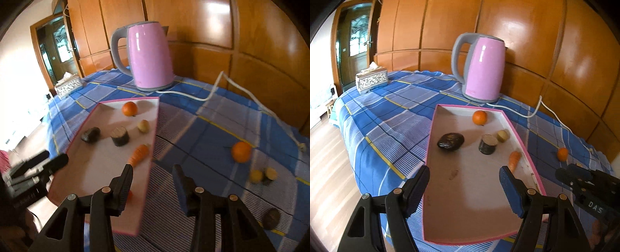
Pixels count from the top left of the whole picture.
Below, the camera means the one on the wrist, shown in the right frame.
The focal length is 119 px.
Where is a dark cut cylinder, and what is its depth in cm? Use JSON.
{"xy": [488, 144], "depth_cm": 21.7}
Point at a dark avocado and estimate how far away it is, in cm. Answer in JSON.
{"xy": [450, 141], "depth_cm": 20.9}
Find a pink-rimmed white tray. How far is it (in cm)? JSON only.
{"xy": [474, 186], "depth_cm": 17.9}
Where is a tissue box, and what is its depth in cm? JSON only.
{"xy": [372, 79], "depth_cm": 39.2}
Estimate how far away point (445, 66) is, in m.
0.611
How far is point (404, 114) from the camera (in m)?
0.305
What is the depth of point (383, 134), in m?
0.232
